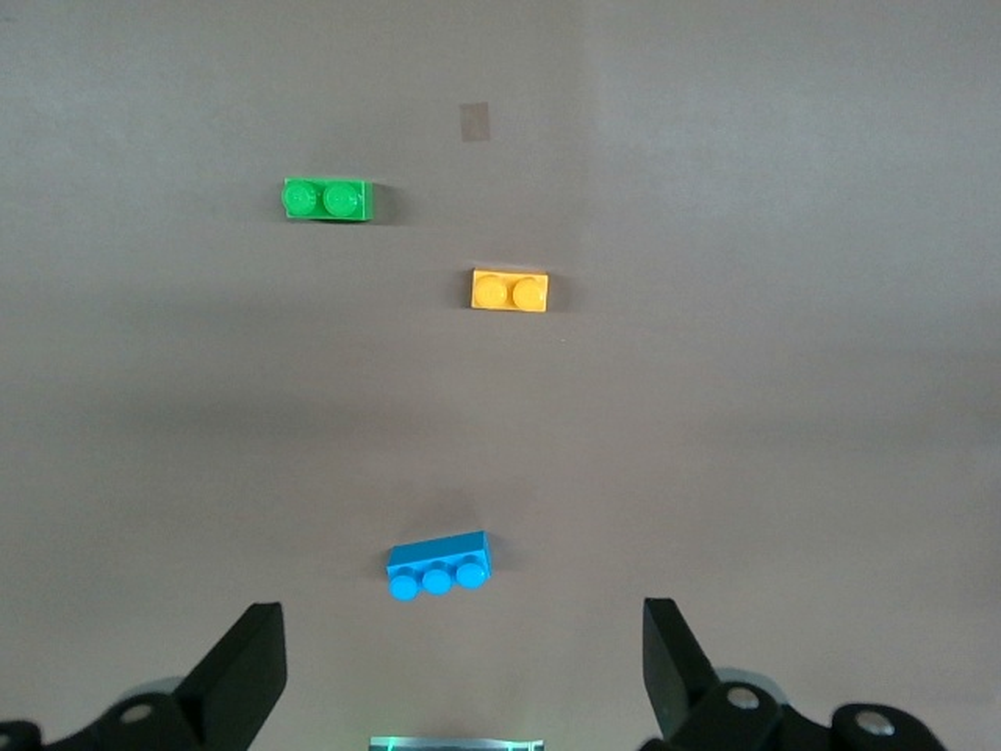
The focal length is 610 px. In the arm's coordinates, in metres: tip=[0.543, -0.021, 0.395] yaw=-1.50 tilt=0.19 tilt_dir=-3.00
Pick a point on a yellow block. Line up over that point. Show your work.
Yellow block: at (498, 290)
Going straight down, the gripper lands at: (486, 328)
Gap right in the picture ≈ 0.012 m
Gap up in the picture ≈ 0.039 m
Picture right, in the arm's axes = (cos(yaw), sin(yaw)) = (cos(-1.50), sin(-1.50)) = (0.071, -0.997)
Picture up, in the arm's axes = (-sin(yaw), cos(yaw)) = (0.997, 0.071)
Move = gap right * picture right + gap up * picture up = 0.012 * (0.071, -0.997) + 0.039 * (0.997, 0.071) = (0.040, -0.009) m
Goal = tip + move = (0.543, -0.021) + (0.040, -0.009) = (0.583, -0.030) m
Distance to move = sqrt(0.040^2 + (-0.009)^2) = 0.041 m
Lined up before the move (within 0.02 m)? 0.041 >= 0.02, so no
